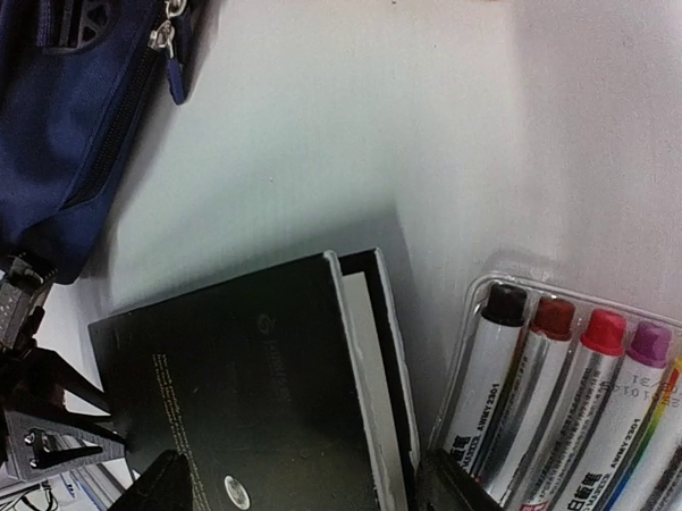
Which way is the bag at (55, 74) from the fingertips, left or right, and how far? Left 0.105 meters
How far sideways, vertically and forward or back is the black notebook from the tool tip? Left 0.014 meters, up 0.018 meters and forward 0.018 meters
how far do I still have to push forward to be even with the bag Around 0.082 meters
